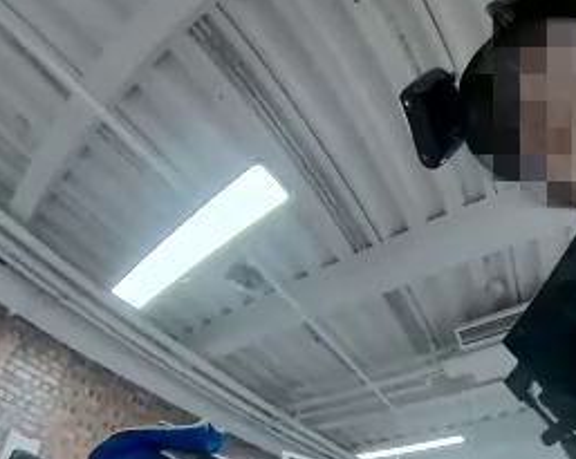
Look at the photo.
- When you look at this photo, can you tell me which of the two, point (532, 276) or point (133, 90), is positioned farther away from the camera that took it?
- point (532, 276)
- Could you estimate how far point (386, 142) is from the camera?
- 1.76 metres
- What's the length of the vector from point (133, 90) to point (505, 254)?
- 2.38 metres
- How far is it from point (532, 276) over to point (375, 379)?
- 1.51 metres
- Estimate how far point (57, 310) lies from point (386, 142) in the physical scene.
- 2.38 metres
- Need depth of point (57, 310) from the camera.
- 2.12 metres
